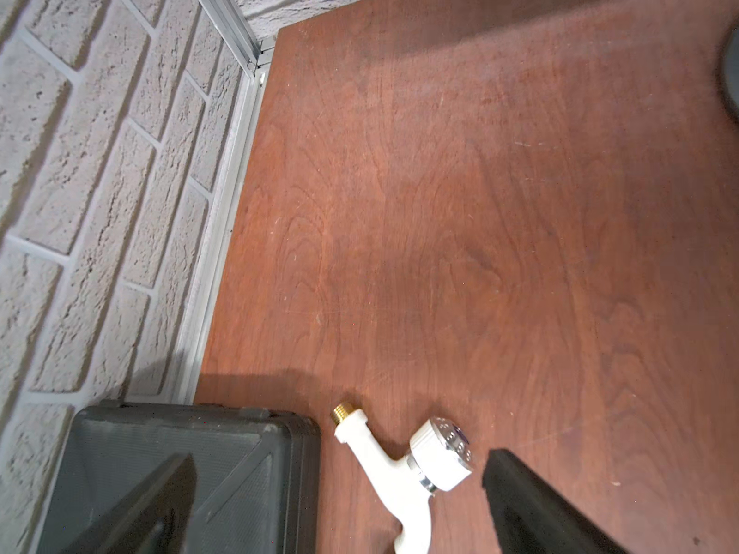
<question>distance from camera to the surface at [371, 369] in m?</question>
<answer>0.256</answer>
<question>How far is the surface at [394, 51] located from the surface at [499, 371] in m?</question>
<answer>0.347</answer>
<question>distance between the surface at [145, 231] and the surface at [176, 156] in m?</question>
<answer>0.100</answer>
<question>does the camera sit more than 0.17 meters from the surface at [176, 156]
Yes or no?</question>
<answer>Yes.</answer>
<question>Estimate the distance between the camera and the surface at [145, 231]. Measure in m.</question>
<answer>0.328</answer>
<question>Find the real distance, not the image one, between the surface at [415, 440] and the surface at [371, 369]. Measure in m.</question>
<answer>0.063</answer>
